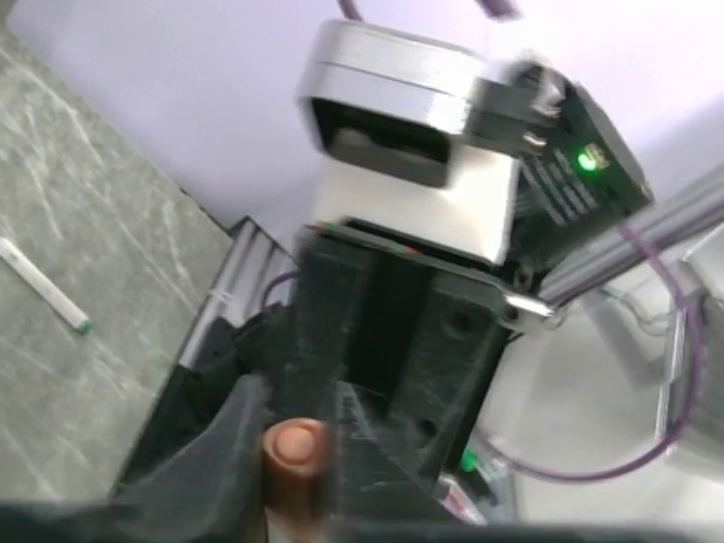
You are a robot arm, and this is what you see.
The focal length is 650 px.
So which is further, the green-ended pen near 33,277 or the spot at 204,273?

The spot at 204,273.

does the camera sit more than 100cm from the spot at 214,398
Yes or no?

No.

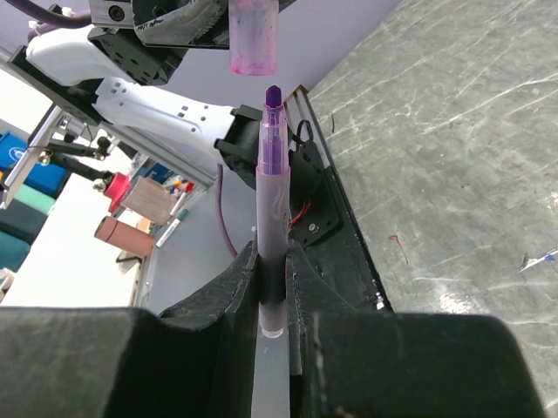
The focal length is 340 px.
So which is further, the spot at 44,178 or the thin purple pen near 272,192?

The spot at 44,178.

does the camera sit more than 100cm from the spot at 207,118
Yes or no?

No.

